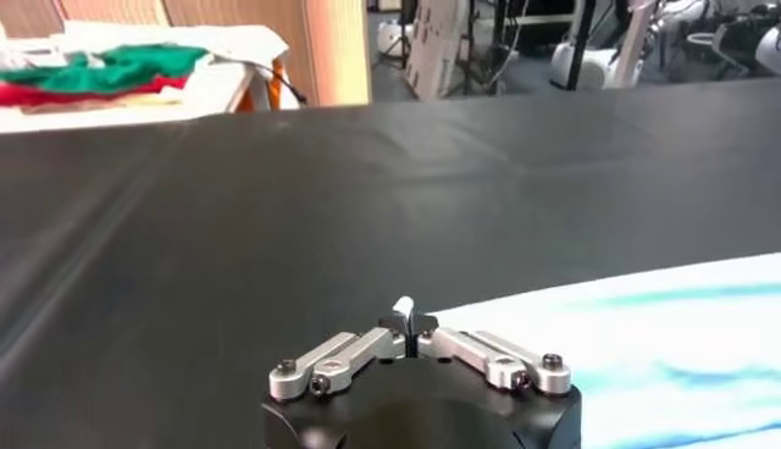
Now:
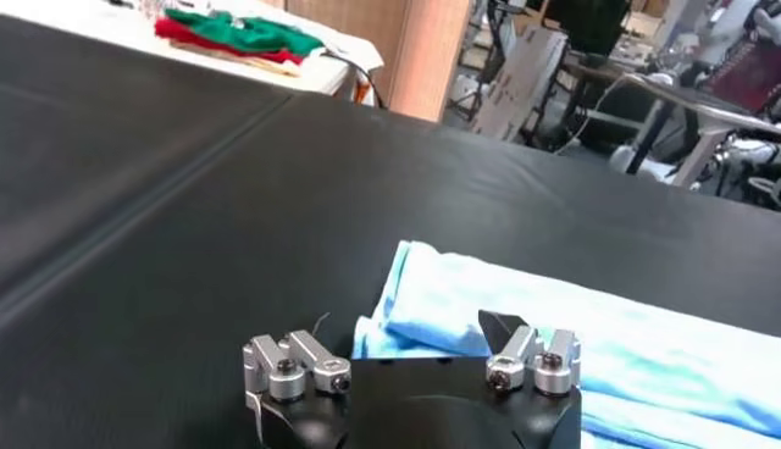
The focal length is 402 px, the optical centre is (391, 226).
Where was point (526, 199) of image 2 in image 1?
[468, 166]
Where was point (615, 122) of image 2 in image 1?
[546, 21]
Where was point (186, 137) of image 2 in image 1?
[55, 235]
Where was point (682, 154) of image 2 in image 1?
[620, 32]
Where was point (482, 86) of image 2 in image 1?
[405, 27]
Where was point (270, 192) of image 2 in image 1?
[168, 273]
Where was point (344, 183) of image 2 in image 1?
[256, 226]
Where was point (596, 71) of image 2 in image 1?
out of view
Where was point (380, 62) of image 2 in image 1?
[283, 47]
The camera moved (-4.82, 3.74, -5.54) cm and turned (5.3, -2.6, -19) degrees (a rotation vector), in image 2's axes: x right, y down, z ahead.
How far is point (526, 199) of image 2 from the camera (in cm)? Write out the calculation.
Same point in image 1: (468, 166)
Lens distortion: small
Without the rotation = (468, 166) rotated by (-5.3, 2.6, 19) degrees = (496, 234)
Shift in y = 234 - 199 = 35 px
Pixels from centre = 234 - 226 = 8 px
Depth = (focal length * move down - pixels from centre * move ahead) / shift = (402 * 3.74 - 8 * (-5.54)) / 35 = (1503.48 - (-44.32)) / 35 = 1547.8 / 35 = 44.2 cm
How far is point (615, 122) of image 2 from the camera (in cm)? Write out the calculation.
Same point in image 1: (546, 21)
Lens distortion: small
Without the rotation = (546, 21) rotated by (-5.3, 2.6, 19) degrees = (613, 124)
Shift in x = 613 - 615 = -2 px, too small to triangulate
Depth by eye: about 355.7 cm
